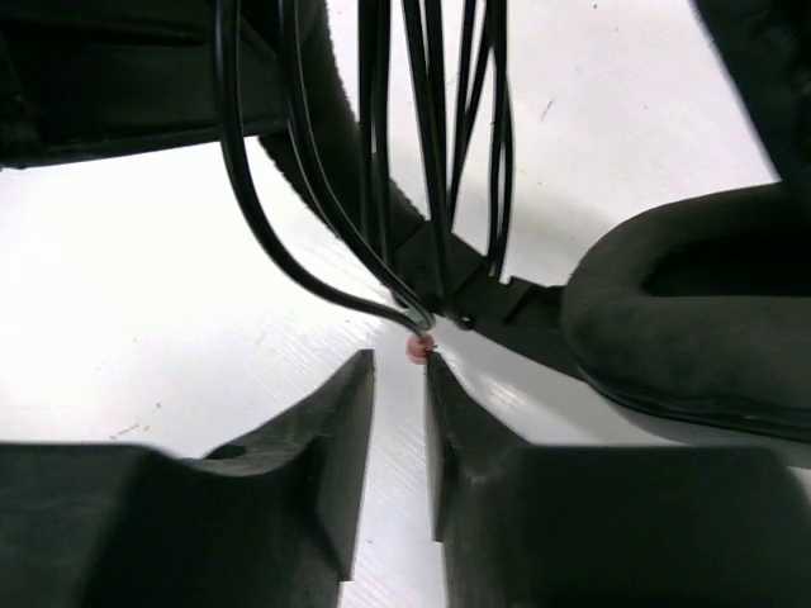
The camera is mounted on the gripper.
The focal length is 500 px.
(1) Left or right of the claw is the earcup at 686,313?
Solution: Right
